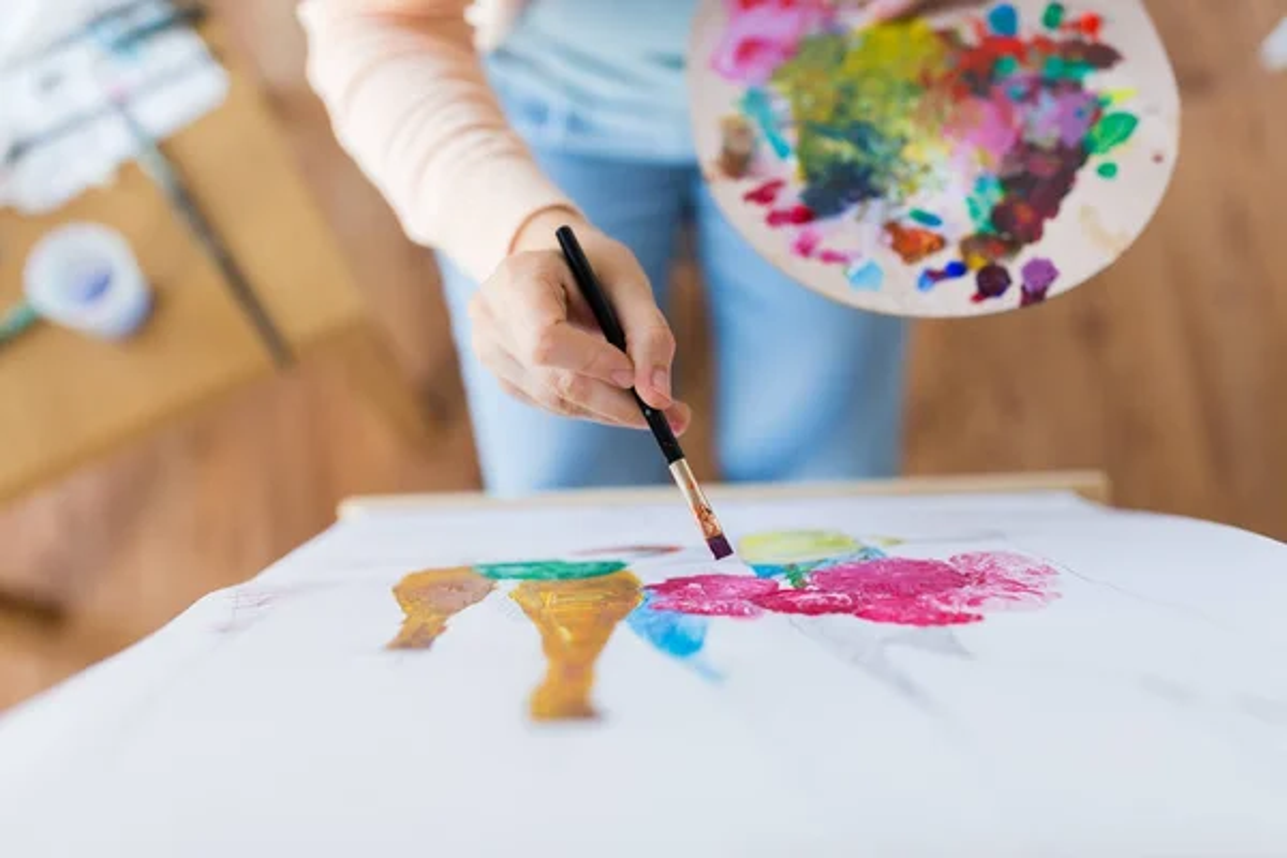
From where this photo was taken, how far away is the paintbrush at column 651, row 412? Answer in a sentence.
The paintbrush at column 651, row 412 lies at roughly 83.1 cm from the camera.
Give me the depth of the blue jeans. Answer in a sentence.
The blue jeans sits 112.2 cm from the camera.
